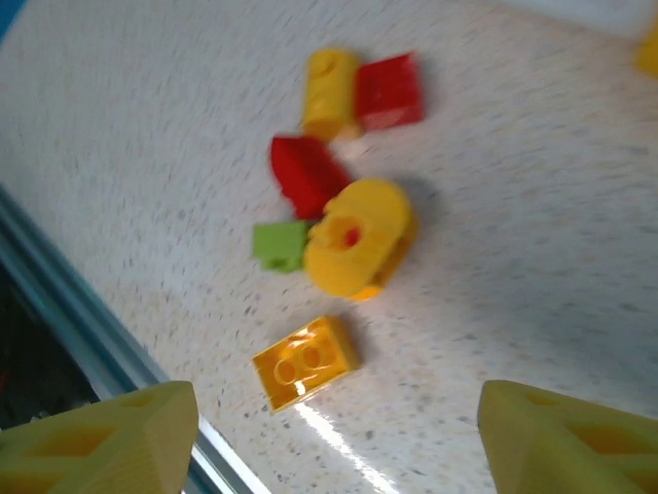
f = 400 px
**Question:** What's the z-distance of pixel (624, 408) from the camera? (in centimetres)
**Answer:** 17.4 centimetres

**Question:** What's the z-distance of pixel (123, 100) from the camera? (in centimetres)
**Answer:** 32.1 centimetres

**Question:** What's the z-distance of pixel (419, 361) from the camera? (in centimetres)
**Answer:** 20.7 centimetres

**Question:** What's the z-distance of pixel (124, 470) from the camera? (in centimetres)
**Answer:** 6.3 centimetres

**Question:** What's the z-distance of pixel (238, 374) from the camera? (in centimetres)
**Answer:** 24.2 centimetres

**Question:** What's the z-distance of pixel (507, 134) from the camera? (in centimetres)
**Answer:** 21.2 centimetres

